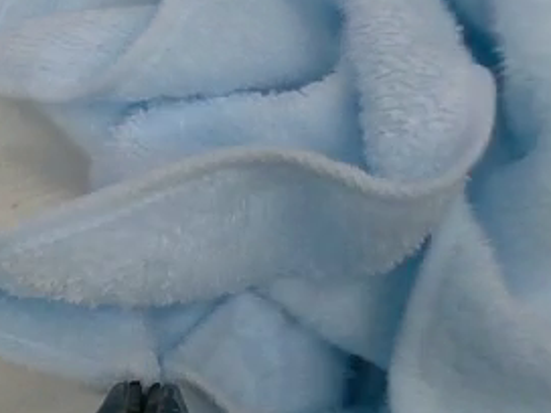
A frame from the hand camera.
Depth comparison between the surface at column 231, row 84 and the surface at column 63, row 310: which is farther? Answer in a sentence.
Between the surface at column 63, row 310 and the surface at column 231, row 84, the one that lies farther from the camera is the surface at column 231, row 84.
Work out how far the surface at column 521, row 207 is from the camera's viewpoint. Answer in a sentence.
The distance from the camera to the surface at column 521, row 207 is 18.3 centimetres.
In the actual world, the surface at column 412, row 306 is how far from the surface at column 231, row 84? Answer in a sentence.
The distance from the surface at column 412, row 306 to the surface at column 231, row 84 is 7.0 centimetres.
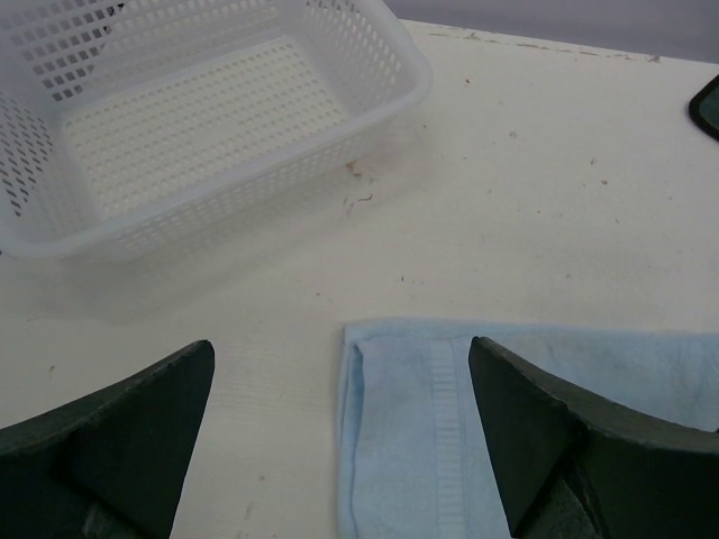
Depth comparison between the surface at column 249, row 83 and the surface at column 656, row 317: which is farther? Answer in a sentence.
Between the surface at column 656, row 317 and the surface at column 249, row 83, the one that lies farther from the camera is the surface at column 249, row 83.
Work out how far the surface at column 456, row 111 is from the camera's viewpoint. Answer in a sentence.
The distance from the camera to the surface at column 456, row 111 is 48.4 centimetres.
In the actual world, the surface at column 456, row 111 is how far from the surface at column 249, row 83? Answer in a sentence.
The distance from the surface at column 456, row 111 to the surface at column 249, row 83 is 22.9 centimetres.
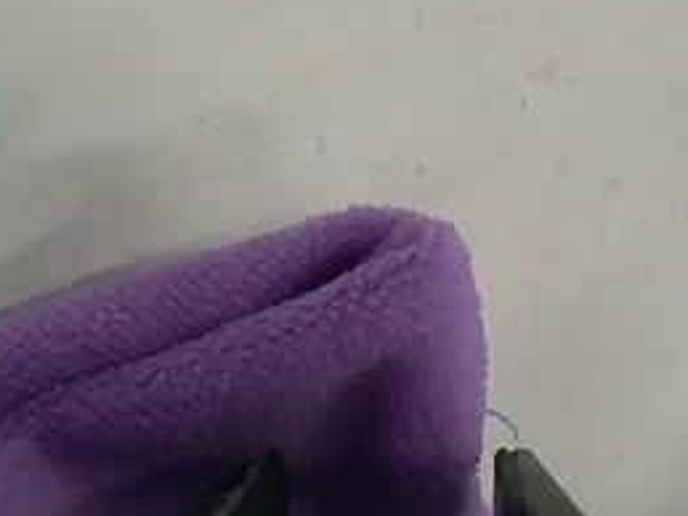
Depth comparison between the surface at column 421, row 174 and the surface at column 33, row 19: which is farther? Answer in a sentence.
Between the surface at column 33, row 19 and the surface at column 421, row 174, the one that lies farther from the camera is the surface at column 421, row 174.
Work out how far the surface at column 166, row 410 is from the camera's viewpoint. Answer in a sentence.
The distance from the camera to the surface at column 166, row 410 is 14.0 centimetres.
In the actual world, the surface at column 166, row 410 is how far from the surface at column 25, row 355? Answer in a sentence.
The distance from the surface at column 166, row 410 to the surface at column 25, row 355 is 1.9 centimetres.
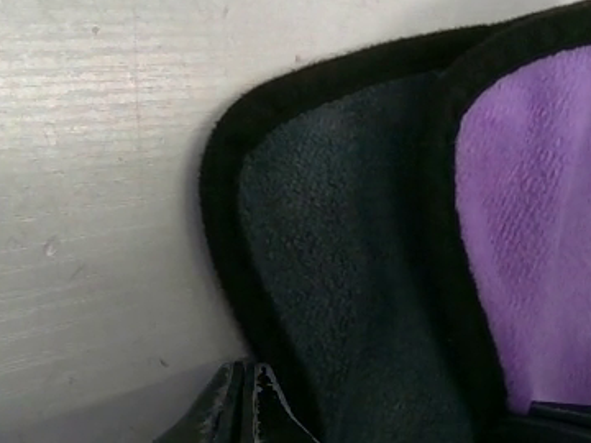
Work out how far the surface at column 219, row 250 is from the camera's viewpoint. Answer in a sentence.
The distance from the camera to the surface at column 219, row 250 is 14.3 centimetres.
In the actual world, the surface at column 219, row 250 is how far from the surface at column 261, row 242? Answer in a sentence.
The distance from the surface at column 219, row 250 to the surface at column 261, row 242 is 1.1 centimetres.
